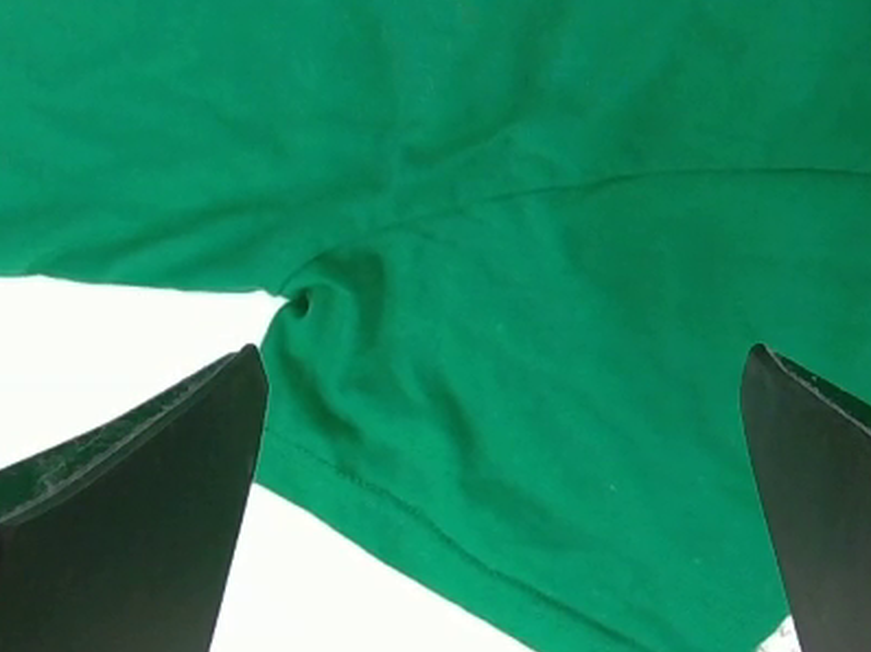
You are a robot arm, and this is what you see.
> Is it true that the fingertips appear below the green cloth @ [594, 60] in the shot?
yes
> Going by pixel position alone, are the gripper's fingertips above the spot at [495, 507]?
yes
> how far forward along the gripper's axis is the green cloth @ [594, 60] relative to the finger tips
4.1 inches
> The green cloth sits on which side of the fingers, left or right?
right
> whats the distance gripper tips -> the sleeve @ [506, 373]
3.9 inches
